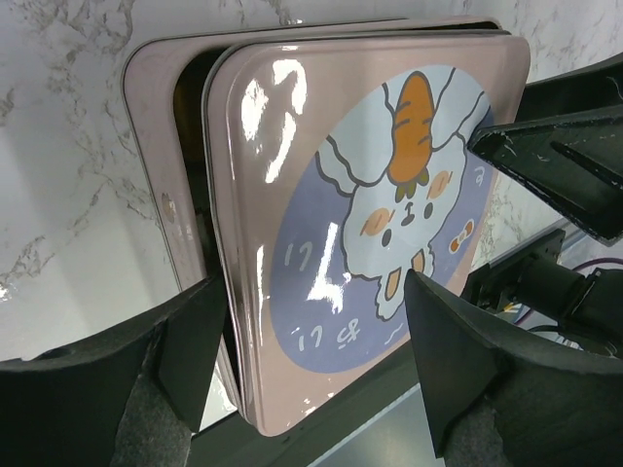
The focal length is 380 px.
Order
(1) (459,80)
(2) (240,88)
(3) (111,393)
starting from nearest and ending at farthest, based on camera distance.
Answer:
(3) (111,393) < (2) (240,88) < (1) (459,80)

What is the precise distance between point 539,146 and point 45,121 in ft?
0.699

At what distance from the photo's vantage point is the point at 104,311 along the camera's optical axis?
18.5 centimetres

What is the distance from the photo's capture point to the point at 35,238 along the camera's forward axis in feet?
0.511

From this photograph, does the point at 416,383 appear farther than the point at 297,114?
Yes

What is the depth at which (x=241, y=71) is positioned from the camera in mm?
106

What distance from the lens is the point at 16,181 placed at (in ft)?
0.475

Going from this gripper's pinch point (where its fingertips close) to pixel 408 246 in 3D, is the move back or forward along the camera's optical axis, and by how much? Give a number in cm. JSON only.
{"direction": "forward", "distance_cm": 5.2}

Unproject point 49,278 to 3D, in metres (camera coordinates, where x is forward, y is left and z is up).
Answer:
(0.164, 0.117, -0.019)

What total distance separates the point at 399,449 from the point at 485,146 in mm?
416

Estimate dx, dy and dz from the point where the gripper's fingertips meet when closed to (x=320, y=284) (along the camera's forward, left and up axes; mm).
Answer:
(17, -3, -3)

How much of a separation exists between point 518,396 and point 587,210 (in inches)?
6.27

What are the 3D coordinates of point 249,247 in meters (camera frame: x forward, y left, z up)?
(0.132, 0.023, -0.004)

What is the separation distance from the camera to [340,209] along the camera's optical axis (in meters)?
0.154

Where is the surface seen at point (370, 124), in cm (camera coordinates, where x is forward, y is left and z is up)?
(14.5, -2.0, 4.2)

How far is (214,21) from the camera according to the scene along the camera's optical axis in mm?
165

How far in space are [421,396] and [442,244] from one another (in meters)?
0.291

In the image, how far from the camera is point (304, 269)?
0.155 metres

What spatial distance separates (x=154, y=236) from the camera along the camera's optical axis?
0.610 ft

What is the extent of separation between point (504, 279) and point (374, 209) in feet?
1.122

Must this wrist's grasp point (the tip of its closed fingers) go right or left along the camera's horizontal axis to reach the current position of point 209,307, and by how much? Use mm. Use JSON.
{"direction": "left", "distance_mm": 35}

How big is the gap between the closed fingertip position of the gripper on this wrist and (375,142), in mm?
61

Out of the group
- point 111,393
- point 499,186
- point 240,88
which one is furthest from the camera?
point 499,186

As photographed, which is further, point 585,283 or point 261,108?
point 585,283

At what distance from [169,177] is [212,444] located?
21.0 centimetres

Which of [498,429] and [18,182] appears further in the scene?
[18,182]

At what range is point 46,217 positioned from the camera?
155 millimetres
